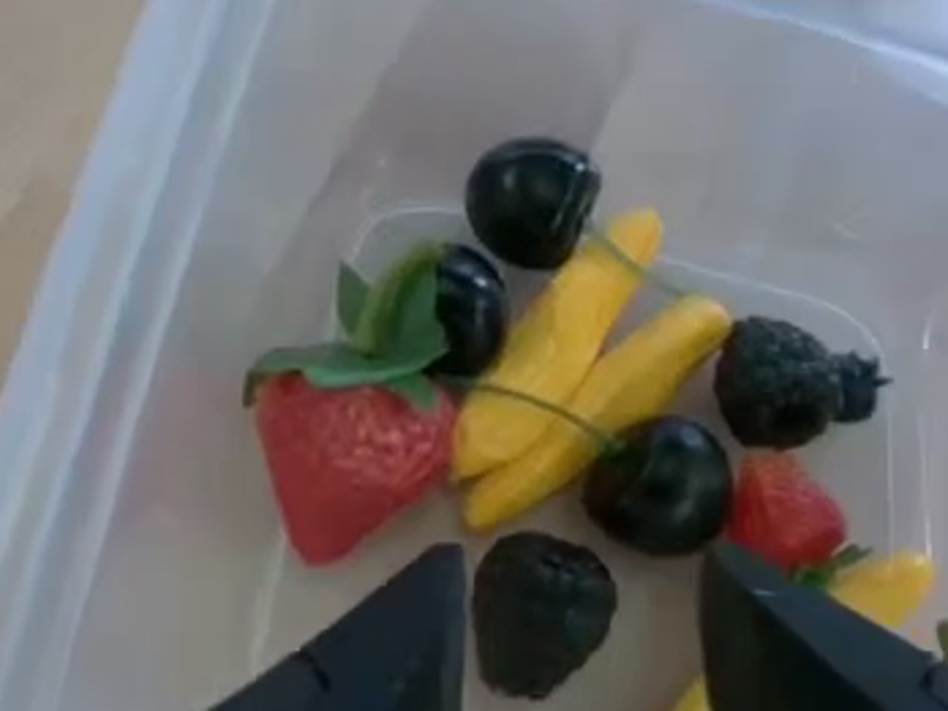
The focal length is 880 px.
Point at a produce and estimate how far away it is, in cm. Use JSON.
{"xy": [570, 366], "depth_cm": 14.9}
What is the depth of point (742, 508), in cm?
15.4
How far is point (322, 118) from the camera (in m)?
0.17
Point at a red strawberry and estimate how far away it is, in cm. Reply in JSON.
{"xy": [344, 456], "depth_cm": 12.8}
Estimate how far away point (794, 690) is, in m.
0.07
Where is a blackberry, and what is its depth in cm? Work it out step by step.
Position in the image: (546, 611)
Opposite edges: (544, 535), (544, 696)
Span in the image = 696 - 535 = 161 px
True span ≈ 2.5 cm
Distance from the camera = focal length × true span / span in the image = 880 × 2.5 / 161 = 13.7 cm
